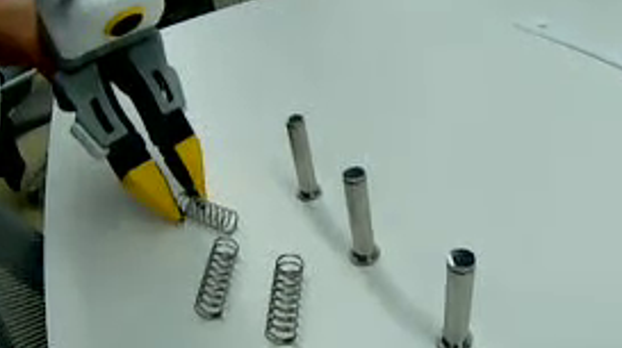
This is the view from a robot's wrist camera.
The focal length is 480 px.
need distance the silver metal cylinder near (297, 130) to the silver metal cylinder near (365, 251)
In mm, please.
86 mm

